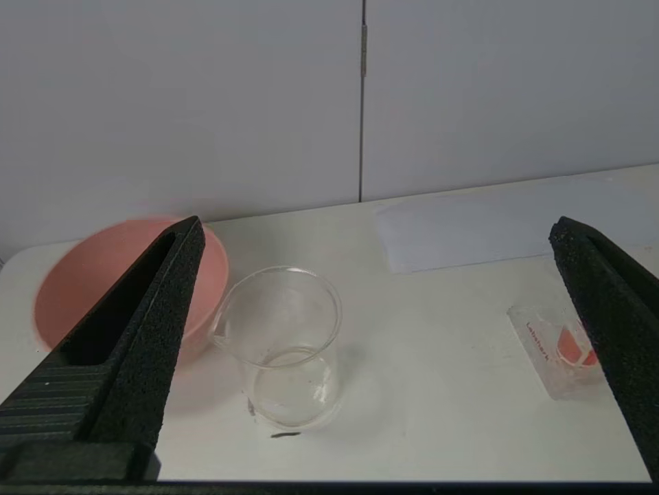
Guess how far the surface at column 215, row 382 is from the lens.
Close to 38.1 cm.
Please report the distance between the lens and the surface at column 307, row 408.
About 34.8 cm from the camera.
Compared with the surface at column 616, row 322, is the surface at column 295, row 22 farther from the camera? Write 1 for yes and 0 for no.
1
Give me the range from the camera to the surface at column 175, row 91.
Its depth is about 38.9 cm.
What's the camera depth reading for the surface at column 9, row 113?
The camera is 37.7 cm from the surface at column 9, row 113.
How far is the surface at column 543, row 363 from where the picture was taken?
I'd say 36.4 cm.
